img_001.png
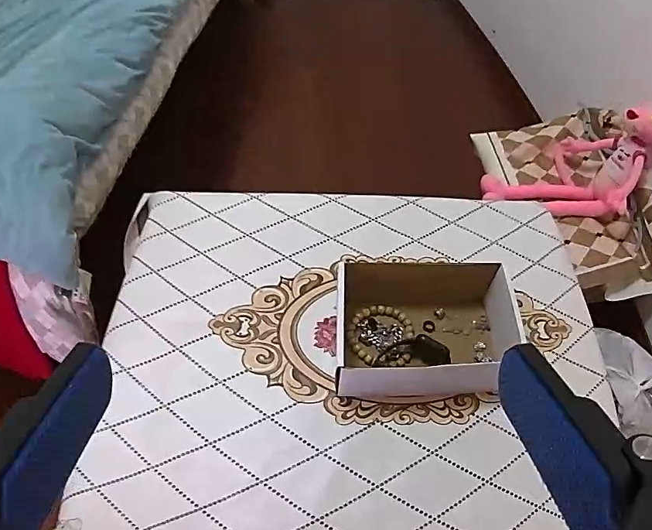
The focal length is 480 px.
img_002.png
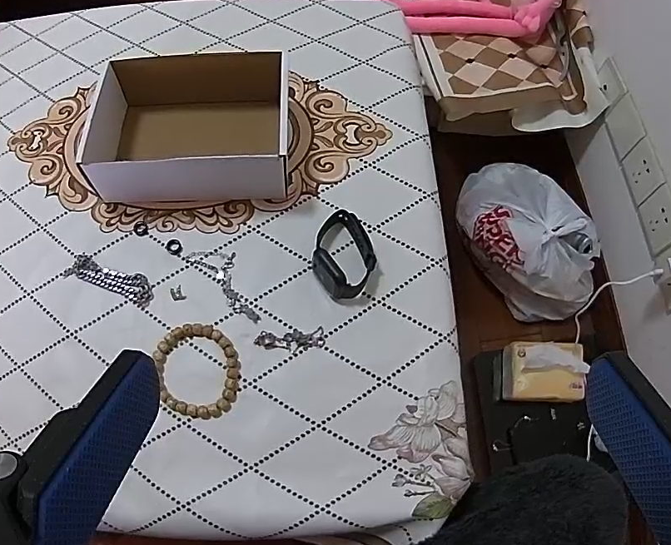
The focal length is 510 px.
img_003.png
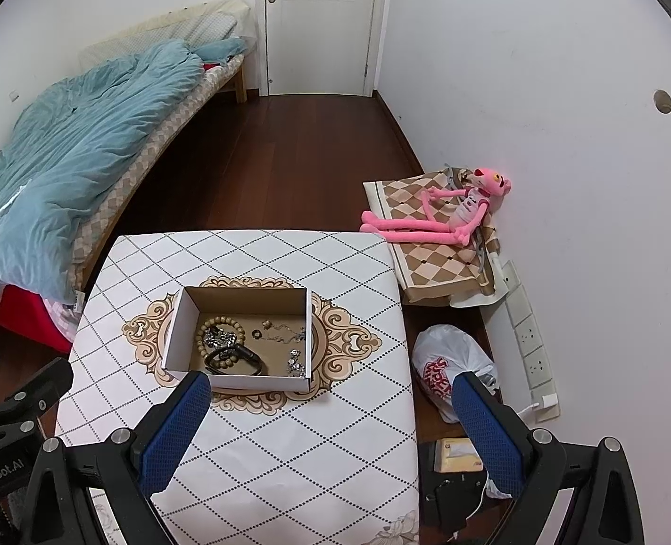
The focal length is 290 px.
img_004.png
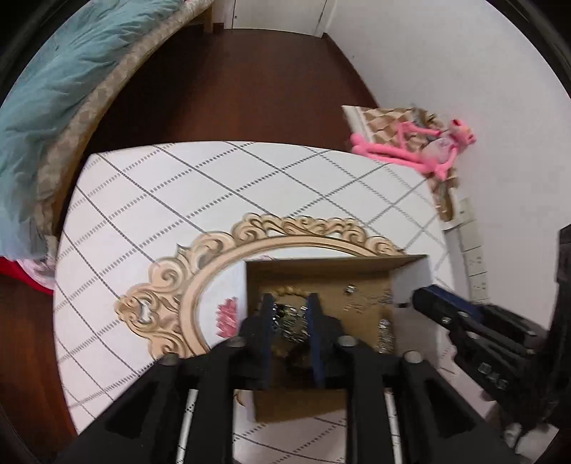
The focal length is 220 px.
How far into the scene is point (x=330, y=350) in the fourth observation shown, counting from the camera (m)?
0.077 m.

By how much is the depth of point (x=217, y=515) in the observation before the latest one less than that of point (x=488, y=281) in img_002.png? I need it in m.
0.654 m.

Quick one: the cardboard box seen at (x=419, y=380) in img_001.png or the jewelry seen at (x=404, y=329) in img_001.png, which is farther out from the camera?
The jewelry.

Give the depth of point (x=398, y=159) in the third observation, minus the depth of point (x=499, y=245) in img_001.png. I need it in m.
0.927 m.

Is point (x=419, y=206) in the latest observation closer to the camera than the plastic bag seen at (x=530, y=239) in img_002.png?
Yes.

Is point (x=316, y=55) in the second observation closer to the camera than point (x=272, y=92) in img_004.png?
Yes.

